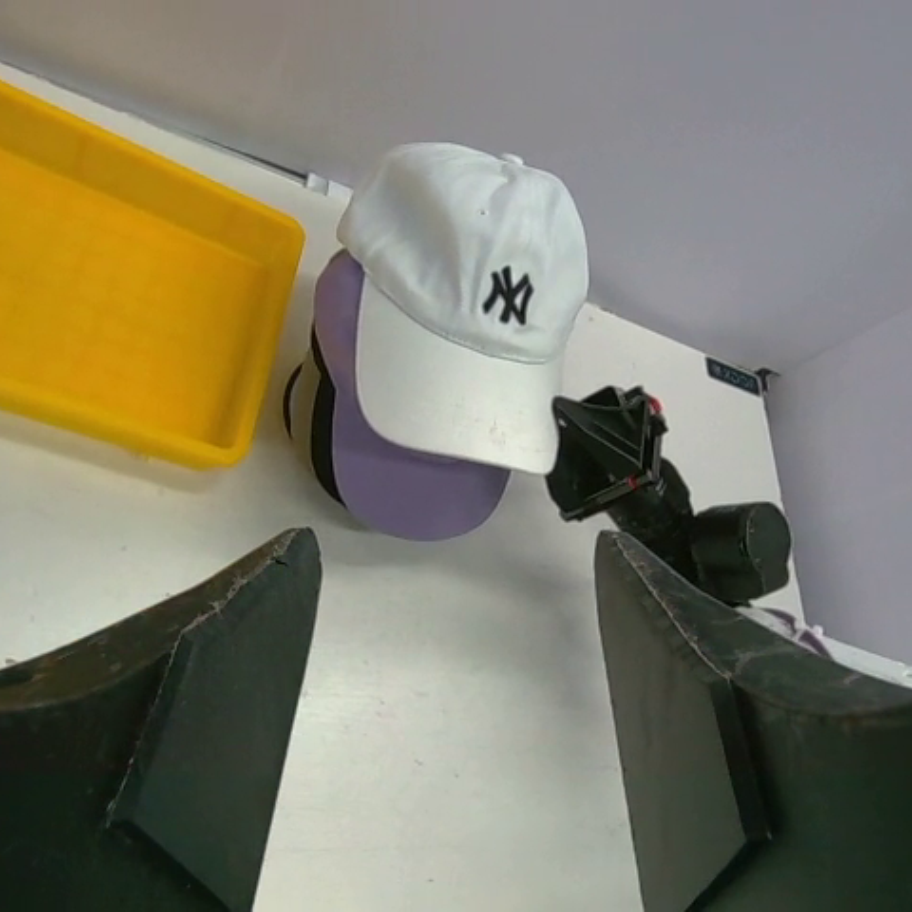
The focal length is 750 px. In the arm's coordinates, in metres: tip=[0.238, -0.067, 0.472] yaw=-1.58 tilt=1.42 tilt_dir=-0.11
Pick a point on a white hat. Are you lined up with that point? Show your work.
White hat: pixel (464, 236)
Spot straight below the gripper: (90, 764)
Error right in the image ≈ 0.109 m
Error up in the image ≈ 0.300 m
Image right, in the arm's axes = (cos(yaw), sin(yaw)) = (cos(-1.58), sin(-1.58)) = (-0.009, -1.000)
Image up, in the arm's axes = (-sin(yaw), cos(yaw)) = (1.000, -0.009)
Move = error right · image right + error up · image up = 0.109 · (-0.009, -1.000) + 0.300 · (1.000, -0.009) = (0.299, -0.112) m
Goal = tip + move = (0.238, -0.067) + (0.299, -0.112) = (0.537, -0.179) m
Length of the move = √(0.299² + (-0.112)²) = 0.319 m
Lined up (within 0.02 m)? 0.319 ≥ 0.02, so no
